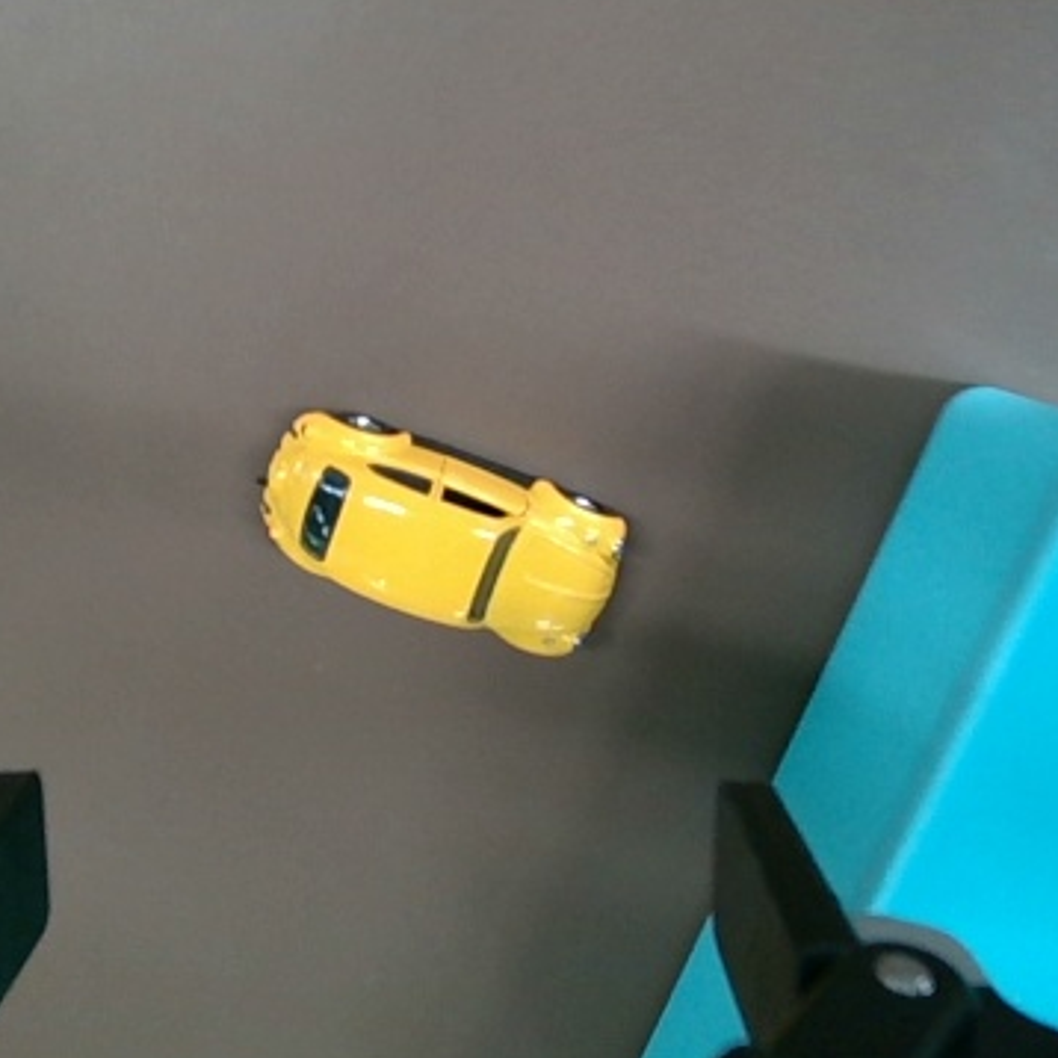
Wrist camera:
I'd like the real length of the yellow beetle car at pixel <441, 533>, please. Use inches. Just the number.
4.1
So how far away from us is the yellow beetle car at pixel <441, 533> in this picture? Use inches. Just the number.
12.6
What width must the gripper clear to close on the yellow beetle car at pixel <441, 533>? Use inches. Just the number.
2.0
